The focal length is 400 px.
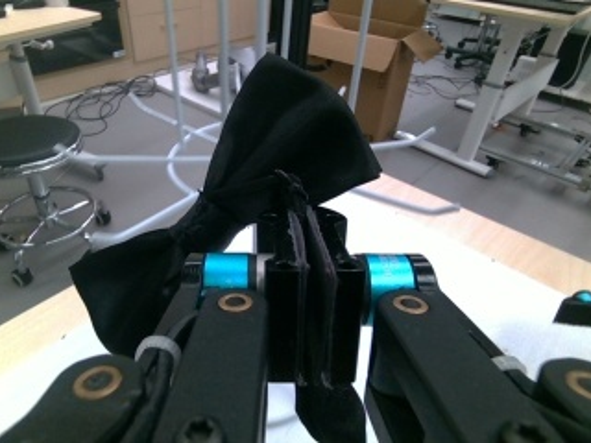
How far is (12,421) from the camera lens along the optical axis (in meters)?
0.286

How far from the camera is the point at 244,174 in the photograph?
0.138 m

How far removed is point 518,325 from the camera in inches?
16.49

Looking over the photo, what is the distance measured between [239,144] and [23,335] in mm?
356

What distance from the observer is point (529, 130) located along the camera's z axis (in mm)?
2398

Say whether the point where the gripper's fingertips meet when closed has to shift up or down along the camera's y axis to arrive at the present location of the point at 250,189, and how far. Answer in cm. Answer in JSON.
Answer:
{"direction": "up", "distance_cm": 1.8}

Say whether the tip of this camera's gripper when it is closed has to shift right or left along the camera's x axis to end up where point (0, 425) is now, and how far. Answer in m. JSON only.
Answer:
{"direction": "left", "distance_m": 0.222}

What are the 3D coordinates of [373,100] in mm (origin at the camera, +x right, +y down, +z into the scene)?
(366, -574, 1941)

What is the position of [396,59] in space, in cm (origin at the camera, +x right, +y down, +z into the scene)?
(43.5, -70.8, 179.7)

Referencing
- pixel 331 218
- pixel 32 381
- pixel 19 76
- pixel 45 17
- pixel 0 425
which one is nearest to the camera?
pixel 331 218

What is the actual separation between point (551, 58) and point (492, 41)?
1.618 metres

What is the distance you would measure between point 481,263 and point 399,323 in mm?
466

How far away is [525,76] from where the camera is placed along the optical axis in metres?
2.031

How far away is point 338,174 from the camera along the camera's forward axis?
5.64 inches

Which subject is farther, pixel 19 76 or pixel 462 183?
pixel 462 183

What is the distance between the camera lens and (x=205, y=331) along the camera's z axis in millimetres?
63

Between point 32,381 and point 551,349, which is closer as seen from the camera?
point 32,381

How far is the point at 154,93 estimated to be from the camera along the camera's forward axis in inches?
95.56

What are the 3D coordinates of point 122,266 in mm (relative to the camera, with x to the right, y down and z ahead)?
(-59, 16, 133)

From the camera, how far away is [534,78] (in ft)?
6.874

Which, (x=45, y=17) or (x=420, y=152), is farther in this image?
(x=420, y=152)

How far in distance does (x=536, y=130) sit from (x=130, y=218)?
222.3 cm

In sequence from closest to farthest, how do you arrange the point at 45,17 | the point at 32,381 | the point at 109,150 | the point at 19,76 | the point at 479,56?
the point at 32,381 < the point at 45,17 < the point at 19,76 < the point at 109,150 < the point at 479,56

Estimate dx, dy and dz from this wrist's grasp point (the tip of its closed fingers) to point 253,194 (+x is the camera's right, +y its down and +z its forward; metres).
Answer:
(-0.013, -0.016, 0.020)

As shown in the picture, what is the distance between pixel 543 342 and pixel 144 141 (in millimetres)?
1912

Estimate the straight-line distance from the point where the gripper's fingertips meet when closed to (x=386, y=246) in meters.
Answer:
0.397

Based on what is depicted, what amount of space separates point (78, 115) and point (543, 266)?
7.475ft
